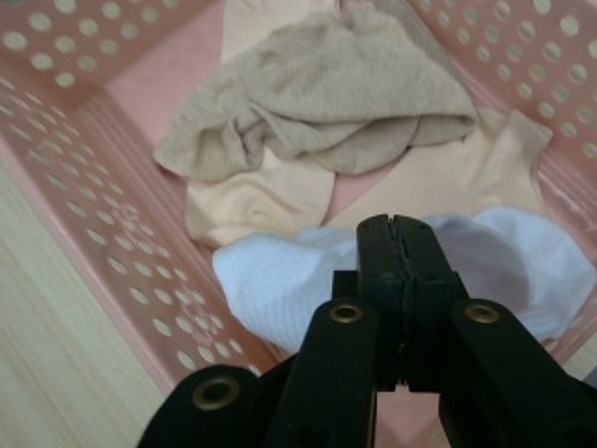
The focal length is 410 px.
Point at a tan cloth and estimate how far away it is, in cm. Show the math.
Position in the image: (338, 94)
Endpoints: (156, 160), (429, 59)
Size in the image = √((429 − 156)² + (160 − 59)²) = 291 px
Real size ≈ 15.8 cm
Distance = focal length × real size ÷ size in the image = 410 × 15.8 ÷ 291 = 22.3 cm
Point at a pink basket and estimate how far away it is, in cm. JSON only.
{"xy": [83, 70], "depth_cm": 22.9}
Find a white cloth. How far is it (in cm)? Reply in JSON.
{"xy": [538, 264], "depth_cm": 18.7}
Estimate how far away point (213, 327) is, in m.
0.18
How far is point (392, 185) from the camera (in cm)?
22.2
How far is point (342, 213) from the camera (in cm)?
21.9
